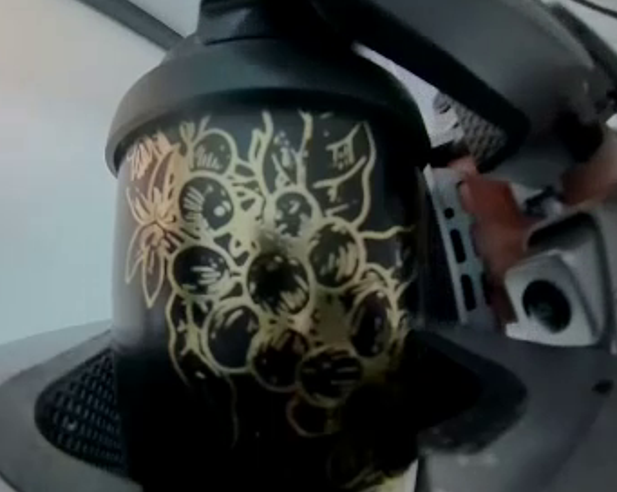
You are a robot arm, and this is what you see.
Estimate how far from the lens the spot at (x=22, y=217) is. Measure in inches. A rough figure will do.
Looking through the camera, the spot at (x=22, y=217) is about 20 inches away.
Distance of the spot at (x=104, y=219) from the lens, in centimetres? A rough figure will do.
The spot at (x=104, y=219) sits 73 centimetres from the camera.
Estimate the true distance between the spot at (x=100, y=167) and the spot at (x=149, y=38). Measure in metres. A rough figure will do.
Measured point to point, the spot at (x=100, y=167) and the spot at (x=149, y=38) are 0.64 metres apart.
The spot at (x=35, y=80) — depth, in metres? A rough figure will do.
The spot at (x=35, y=80) is at a depth of 0.46 metres.
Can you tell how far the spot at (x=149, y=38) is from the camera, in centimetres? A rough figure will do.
The estimated depth of the spot at (x=149, y=38) from the camera is 81 centimetres.
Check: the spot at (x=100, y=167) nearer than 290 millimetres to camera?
nope
